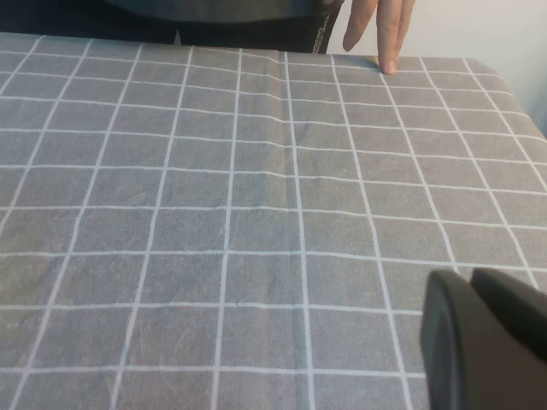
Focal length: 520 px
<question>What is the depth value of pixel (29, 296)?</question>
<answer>Somewhere near 30.5 centimetres.</answer>
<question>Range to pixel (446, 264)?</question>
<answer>The camera is 35.2 centimetres from pixel (446, 264).</answer>
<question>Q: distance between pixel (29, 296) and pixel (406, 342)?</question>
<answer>I'd say 22.1 centimetres.</answer>
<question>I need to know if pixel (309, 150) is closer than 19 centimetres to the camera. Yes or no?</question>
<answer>no</answer>
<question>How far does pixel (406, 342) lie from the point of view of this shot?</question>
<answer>About 30.4 centimetres.</answer>
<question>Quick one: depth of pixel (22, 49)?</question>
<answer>Approximately 52.2 centimetres.</answer>
